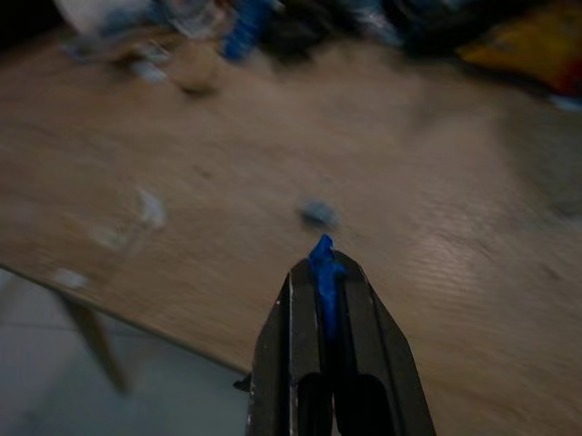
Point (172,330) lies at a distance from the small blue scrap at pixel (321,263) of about 16.0 centimeters.
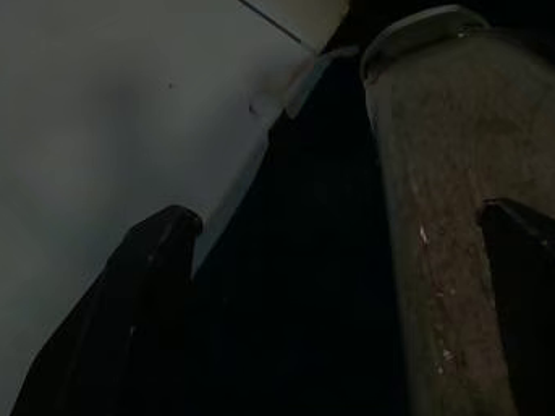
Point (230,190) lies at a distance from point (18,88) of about 24.8 centimeters.
